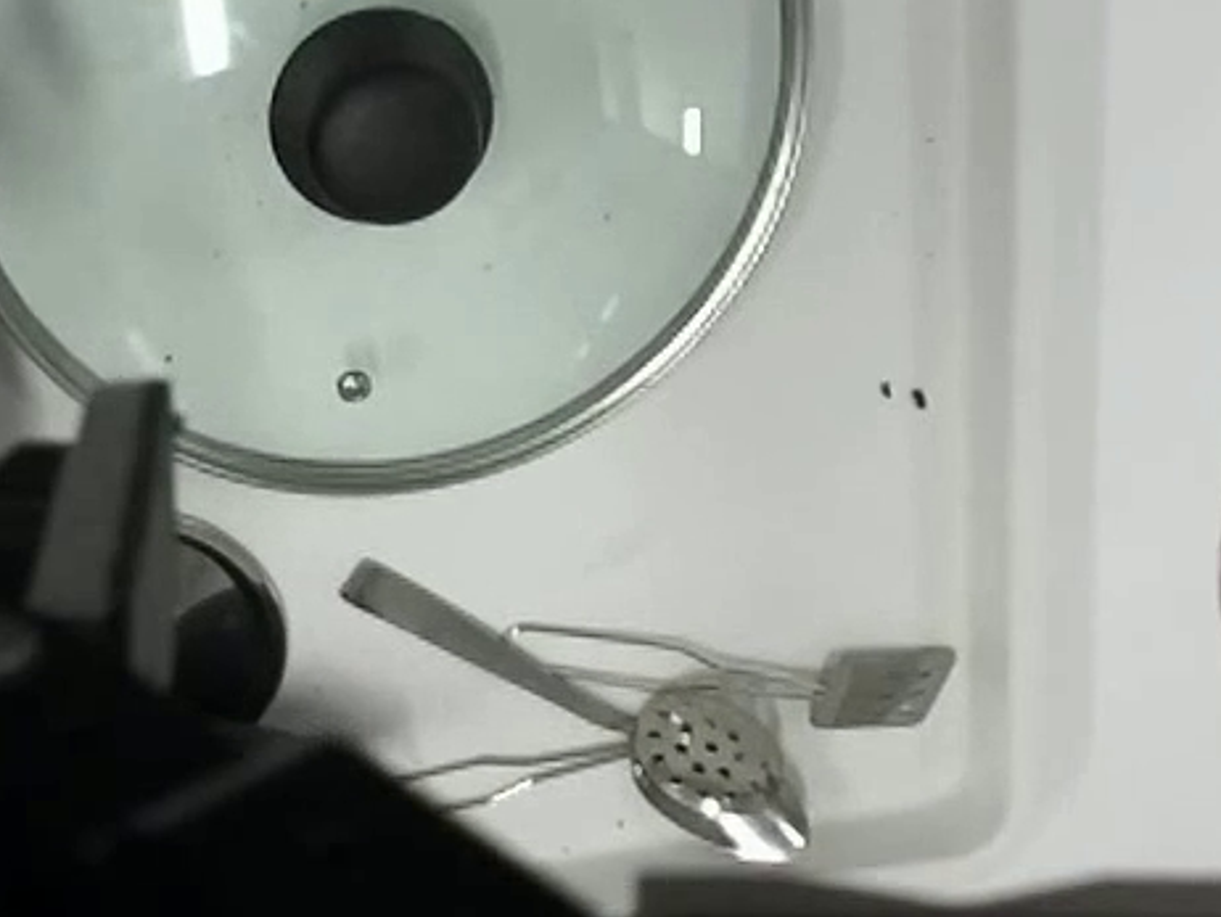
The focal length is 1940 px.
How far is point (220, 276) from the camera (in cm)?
56.7
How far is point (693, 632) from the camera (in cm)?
62.3
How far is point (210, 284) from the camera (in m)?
0.567
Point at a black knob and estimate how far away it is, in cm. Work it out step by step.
Position in the image: (381, 101)
Edge pixels: (270, 116), (490, 116)
Size in pixels = 490 - 270 = 220 px
True size ≈ 6.0 cm
Depth = focal length * true size / size in pixels = 1940 * 6.0 / 220 = 52.9 cm
